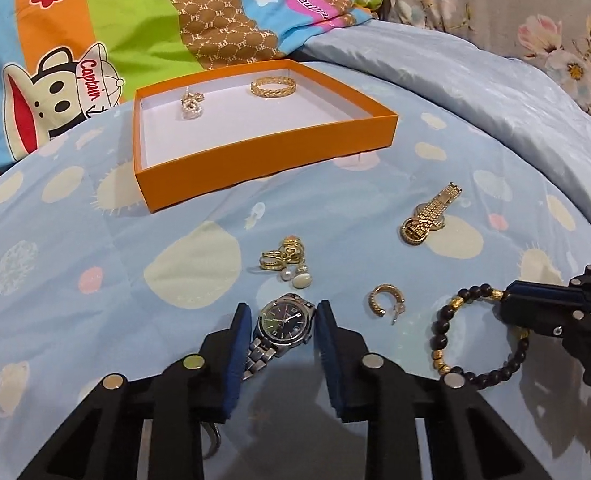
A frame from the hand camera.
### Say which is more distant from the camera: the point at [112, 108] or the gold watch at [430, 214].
point at [112, 108]

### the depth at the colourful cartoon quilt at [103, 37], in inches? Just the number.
10.4

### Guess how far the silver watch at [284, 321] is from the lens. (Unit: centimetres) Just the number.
11.8

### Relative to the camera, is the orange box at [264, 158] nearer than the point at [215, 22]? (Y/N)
Y

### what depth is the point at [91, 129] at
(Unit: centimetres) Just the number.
24.4

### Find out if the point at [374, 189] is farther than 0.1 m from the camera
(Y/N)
Y

